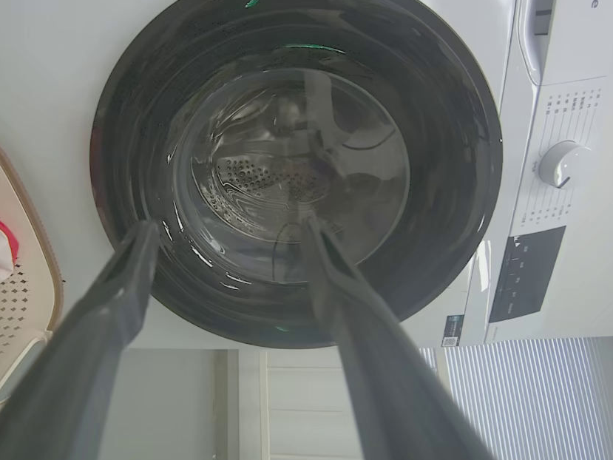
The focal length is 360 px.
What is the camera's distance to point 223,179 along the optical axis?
52.0cm

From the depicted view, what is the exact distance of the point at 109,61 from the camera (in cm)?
38.8

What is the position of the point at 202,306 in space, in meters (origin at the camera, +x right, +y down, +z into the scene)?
(-0.155, 0.115, 0.532)

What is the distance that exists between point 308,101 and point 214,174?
17.0 centimetres

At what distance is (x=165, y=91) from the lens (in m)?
0.395

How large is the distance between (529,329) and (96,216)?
2.306 ft

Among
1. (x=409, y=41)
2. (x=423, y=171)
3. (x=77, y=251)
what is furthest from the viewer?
(x=77, y=251)

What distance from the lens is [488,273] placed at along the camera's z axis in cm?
56.8

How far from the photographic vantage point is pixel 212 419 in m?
1.753

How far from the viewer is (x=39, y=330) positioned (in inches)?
17.61

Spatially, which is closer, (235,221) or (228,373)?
(235,221)

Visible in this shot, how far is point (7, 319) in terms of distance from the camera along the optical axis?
0.451m

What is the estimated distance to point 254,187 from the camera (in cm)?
52.7

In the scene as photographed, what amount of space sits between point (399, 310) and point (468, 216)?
0.153 meters

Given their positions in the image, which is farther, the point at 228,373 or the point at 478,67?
the point at 228,373

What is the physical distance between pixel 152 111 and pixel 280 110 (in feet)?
0.535

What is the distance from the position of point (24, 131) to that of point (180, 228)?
0.819 ft

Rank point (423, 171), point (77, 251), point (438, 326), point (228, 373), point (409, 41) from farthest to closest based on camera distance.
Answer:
1. point (228, 373)
2. point (438, 326)
3. point (77, 251)
4. point (423, 171)
5. point (409, 41)

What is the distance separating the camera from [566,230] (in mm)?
560

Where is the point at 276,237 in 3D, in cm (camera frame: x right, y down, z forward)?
(-4.7, 1.2, 57.0)

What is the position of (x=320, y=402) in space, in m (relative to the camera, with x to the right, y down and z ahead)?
(0.067, 0.932, 2.052)

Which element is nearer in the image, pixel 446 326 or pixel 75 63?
pixel 75 63

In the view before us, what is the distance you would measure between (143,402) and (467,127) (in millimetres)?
1087
